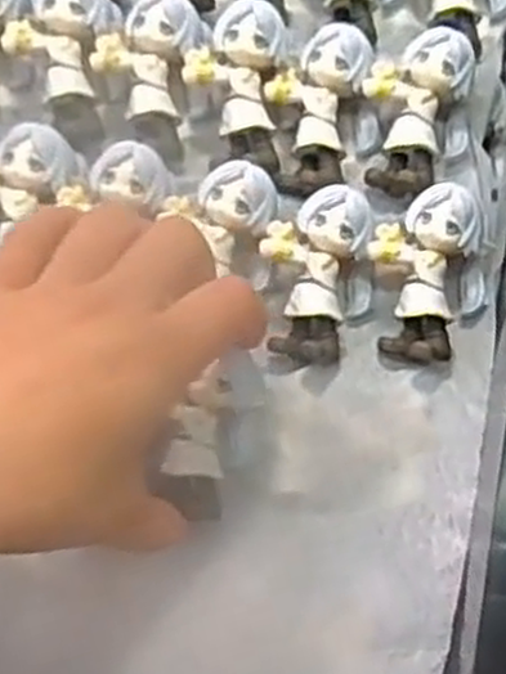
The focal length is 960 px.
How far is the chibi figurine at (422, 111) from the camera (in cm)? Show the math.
Endpoints: (450, 26), (394, 197)
Actual span ≈ 6.8 cm
Span in the image = √((450 − 394)² + (197 − 26)²) = 180 px
Distance = focal length × actual span ÷ span in the image = 960 × 6.8 ÷ 180 = 36.3 cm
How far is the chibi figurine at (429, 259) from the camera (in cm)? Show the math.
Endpoints: (451, 182), (407, 364)
Actual span ≈ 6.7 cm
Span in the image = √((451 − 407)² + (364 − 182)²) = 187 px
Distance = focal length × actual span ÷ span in the image = 960 × 6.7 ÷ 187 = 34.4 cm
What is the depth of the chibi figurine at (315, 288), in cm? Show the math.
Endpoints: (342, 183), (297, 367)
Actual span ≈ 6.8 cm
Span in the image = √((342 − 297)² + (367 − 183)²) = 189 px
Distance = focal length × actual span ÷ span in the image = 960 × 6.8 ÷ 189 = 34.5 cm
